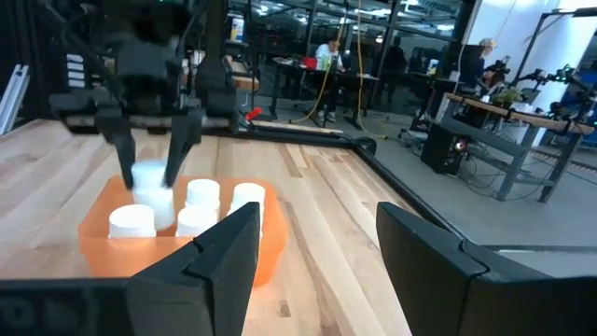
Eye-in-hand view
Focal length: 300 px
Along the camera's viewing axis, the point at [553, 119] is 9.2 feet out.
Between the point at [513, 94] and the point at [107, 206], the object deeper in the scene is the point at [513, 94].
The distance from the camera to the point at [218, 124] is 1.2 feet.
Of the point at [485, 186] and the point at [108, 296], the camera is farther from the point at [485, 186].
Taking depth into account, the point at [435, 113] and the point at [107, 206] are 12.9 feet apart.
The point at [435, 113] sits 12.1 feet from the camera.
